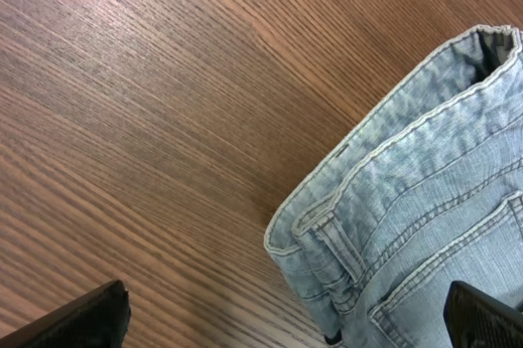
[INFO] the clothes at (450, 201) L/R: Right
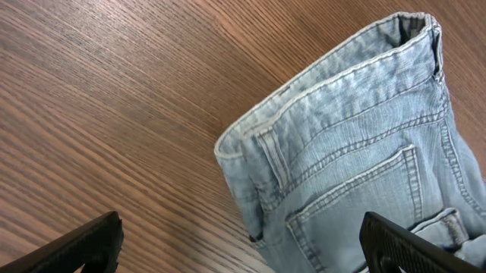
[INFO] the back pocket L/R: Right
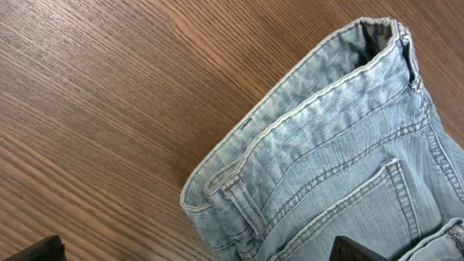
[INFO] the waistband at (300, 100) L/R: Right
